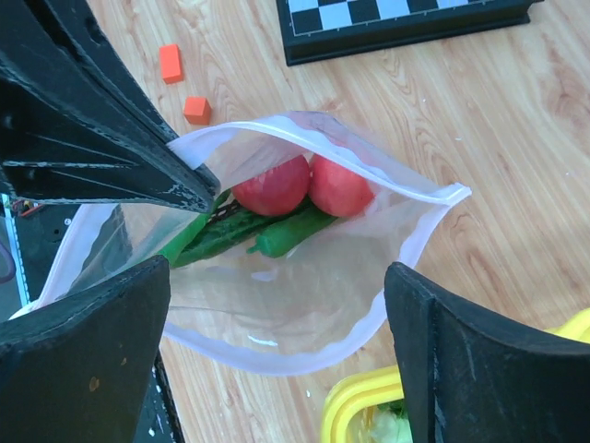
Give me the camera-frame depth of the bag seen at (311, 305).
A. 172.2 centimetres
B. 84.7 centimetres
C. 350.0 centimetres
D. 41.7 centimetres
D

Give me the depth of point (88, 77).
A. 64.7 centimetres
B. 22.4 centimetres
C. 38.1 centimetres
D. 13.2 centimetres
D

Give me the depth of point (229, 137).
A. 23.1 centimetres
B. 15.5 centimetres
B

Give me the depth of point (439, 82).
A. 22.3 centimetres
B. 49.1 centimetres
B

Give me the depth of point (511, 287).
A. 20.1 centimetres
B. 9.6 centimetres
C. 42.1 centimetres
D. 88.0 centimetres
C

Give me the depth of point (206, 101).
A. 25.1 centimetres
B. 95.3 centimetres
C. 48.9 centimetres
C

